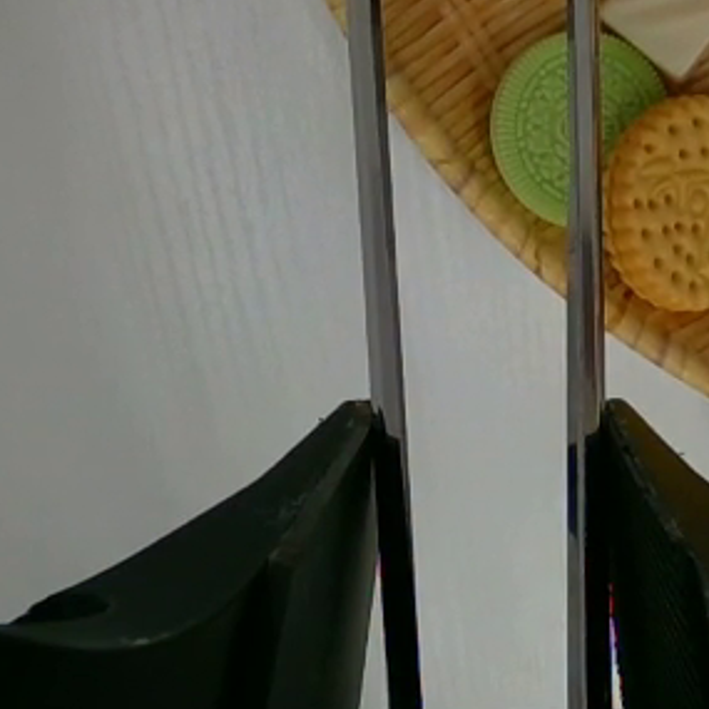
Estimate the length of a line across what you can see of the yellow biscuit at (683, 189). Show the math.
Actual span ≈ 4.8 cm
Opposite edges: (672, 310), (692, 94)
Apparent span = √((692 - 672)² + (310 - 94)²) = 217 px
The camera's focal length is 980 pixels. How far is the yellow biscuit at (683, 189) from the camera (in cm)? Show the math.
Depth = focal length · actual span / apparent span = 980 · 4.8 / 217 = 21.7 cm
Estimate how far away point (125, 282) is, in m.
0.266
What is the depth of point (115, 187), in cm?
25.6
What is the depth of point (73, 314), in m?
0.271
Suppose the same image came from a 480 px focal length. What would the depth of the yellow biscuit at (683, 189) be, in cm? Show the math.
Depth = focal length · actual span / apparent span = 480 · 4.8 / 217 = 10.6 cm
